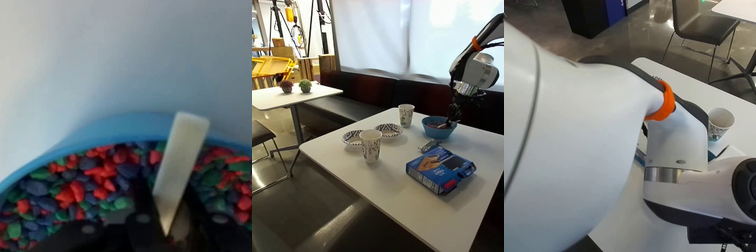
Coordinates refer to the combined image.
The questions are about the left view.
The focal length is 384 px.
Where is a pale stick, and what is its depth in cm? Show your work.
Location: (182, 149)
Edge pixels: (158, 168), (189, 177)
Apparent size = √((189 - 158)² + (177 - 168)²) = 32 px
Actual size ≈ 1.2 cm
Depth = focal length · actual size / apparent size = 384 · 1.2 / 32 = 14.4 cm
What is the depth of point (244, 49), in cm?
18.1
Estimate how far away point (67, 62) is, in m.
0.189
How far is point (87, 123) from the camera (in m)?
0.209
